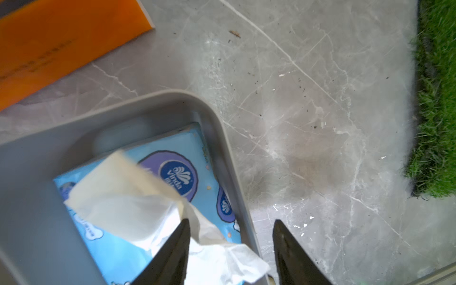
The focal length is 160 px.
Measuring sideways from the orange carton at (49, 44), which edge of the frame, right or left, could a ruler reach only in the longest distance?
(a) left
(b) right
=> b
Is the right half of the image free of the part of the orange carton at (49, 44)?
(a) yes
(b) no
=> a
